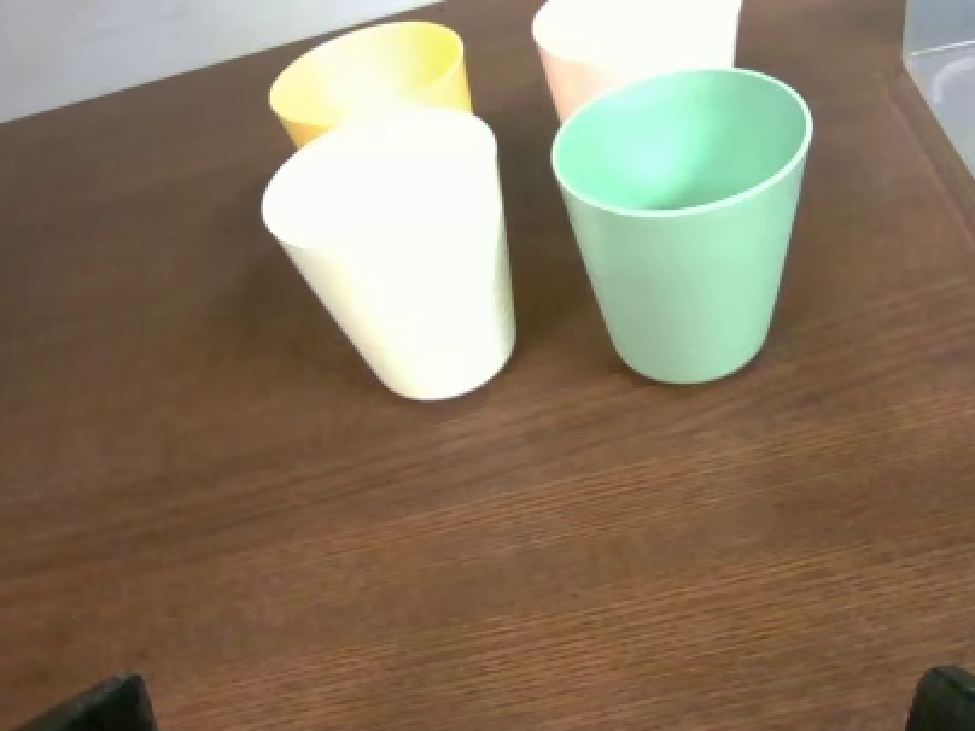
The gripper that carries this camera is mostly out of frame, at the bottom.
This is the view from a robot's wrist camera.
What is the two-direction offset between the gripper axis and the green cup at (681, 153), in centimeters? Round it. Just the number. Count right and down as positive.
(5, -4)
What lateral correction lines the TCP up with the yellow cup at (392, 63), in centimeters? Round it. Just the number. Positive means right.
-6
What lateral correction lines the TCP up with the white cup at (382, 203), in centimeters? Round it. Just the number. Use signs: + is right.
-6
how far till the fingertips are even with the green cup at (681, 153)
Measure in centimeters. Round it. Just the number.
22
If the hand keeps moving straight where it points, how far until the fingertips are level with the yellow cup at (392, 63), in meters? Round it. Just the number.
0.29
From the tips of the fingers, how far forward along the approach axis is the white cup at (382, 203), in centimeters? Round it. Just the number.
22
